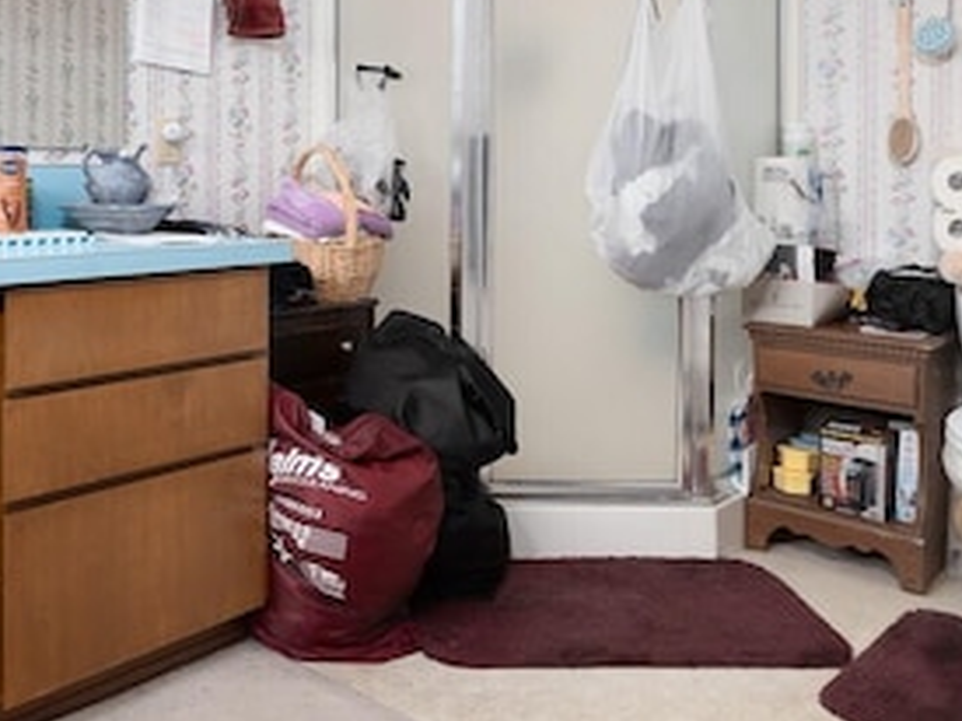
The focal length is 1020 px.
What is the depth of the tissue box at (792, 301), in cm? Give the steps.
Edges: (749, 297), (848, 306)
Actual size ≈ 26.4 cm
Apparent size = √((848 − 749)² + (306 − 297)²) = 99 px
Depth = focal length × actual size ÷ apparent size = 1020 × 26.4 ÷ 99 = 272.0 cm
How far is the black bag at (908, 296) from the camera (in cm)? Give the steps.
Edges: (861, 300), (956, 300)
Actual size ≈ 23.7 cm
Apparent size = 956 − 861 = 95 px
Depth = focal length × actual size ÷ apparent size = 1020 × 23.7 ÷ 95 = 254.5 cm
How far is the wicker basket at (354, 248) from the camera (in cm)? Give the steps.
Edges: (296, 155), (371, 297)
Actual size ≈ 39.1 cm
Apparent size = √((371 − 296)² + (297 − 155)²) = 161 px
Depth = focal length × actual size ÷ apparent size = 1020 × 39.1 ÷ 161 = 247.7 cm
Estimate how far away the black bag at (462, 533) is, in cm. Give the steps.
Edges: (465, 474), (431, 608)
Actual size ≈ 32.0 cm
Apparent size = √((465 − 431)² + (608 − 474)²) = 138 px
Depth = focal length × actual size ÷ apparent size = 1020 × 32.0 ÷ 138 = 236.5 cm
